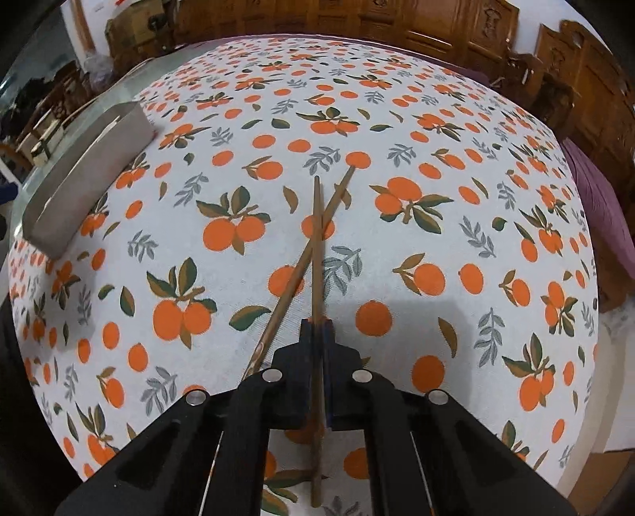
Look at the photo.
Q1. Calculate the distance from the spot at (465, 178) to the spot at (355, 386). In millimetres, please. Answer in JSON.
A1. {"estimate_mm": 197}

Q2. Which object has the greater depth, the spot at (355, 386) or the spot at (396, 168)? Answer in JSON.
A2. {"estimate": "spot at (396, 168)"}

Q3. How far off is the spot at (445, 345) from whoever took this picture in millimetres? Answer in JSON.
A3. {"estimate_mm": 123}

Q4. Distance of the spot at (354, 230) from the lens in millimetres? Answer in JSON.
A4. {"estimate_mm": 155}

